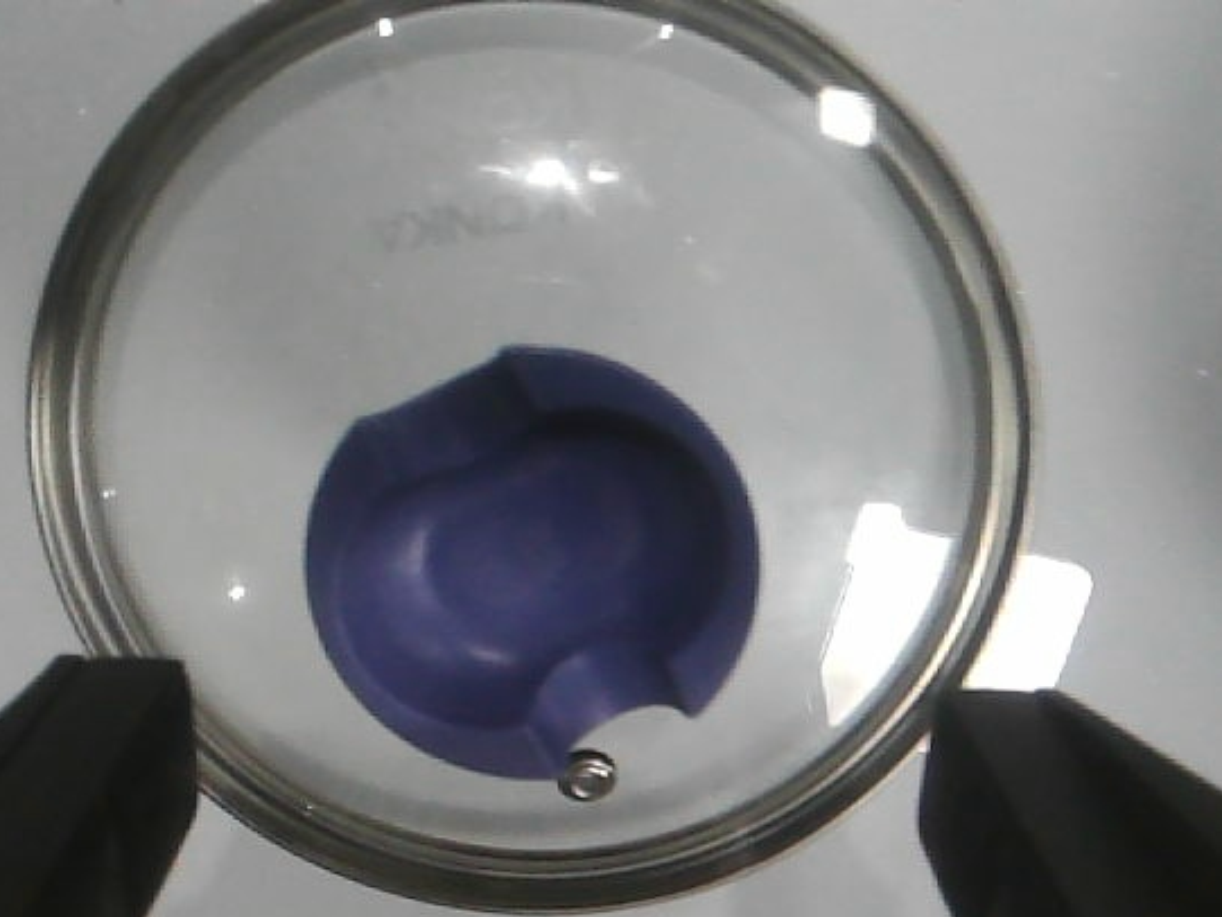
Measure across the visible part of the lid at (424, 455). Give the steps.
True size ≈ 18.0 cm
Edges: (35, 455), (1024, 455)
Size in pixels = 1024 - 35 = 989 px
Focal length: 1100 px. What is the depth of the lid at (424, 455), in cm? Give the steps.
Depth = focal length · true size / size in pixels = 1100 · 18.0 / 989 = 20.0 cm
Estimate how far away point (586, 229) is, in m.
0.20
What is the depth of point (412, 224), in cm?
19.5
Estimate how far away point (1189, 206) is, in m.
0.19
